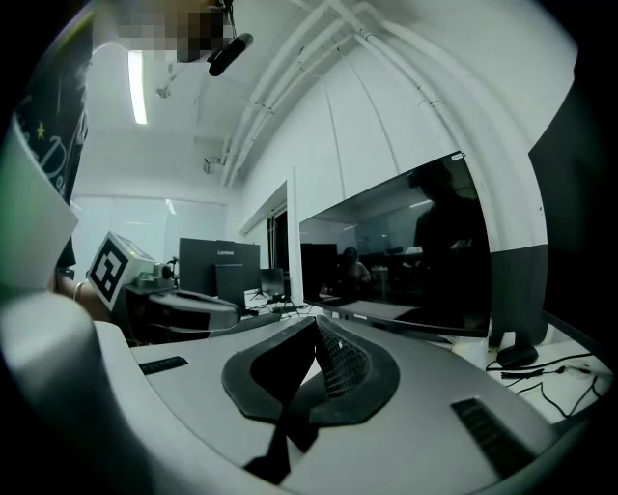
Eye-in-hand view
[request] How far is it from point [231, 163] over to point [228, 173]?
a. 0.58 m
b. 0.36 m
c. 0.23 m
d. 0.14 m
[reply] b
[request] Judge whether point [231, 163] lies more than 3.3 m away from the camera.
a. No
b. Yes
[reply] a
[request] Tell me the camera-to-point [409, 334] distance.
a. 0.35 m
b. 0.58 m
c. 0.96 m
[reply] a
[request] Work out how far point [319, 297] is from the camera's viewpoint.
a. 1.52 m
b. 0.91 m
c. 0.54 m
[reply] c
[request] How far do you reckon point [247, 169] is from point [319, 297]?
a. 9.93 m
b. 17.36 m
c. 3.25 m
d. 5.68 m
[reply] c
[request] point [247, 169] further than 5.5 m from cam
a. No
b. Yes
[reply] a
